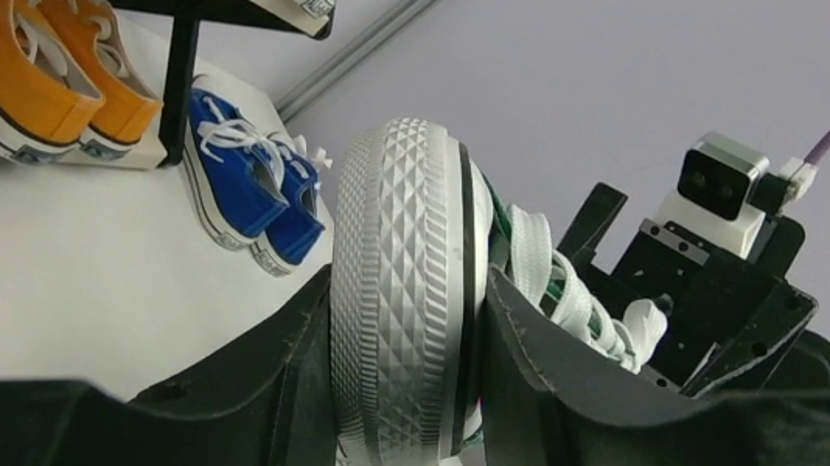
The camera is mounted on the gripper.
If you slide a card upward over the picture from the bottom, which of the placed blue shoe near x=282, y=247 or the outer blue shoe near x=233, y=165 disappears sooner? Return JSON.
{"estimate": "the placed blue shoe"}

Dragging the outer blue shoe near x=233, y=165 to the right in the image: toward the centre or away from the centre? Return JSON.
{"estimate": "toward the centre"}

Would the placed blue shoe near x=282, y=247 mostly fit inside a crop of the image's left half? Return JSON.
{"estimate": "yes"}

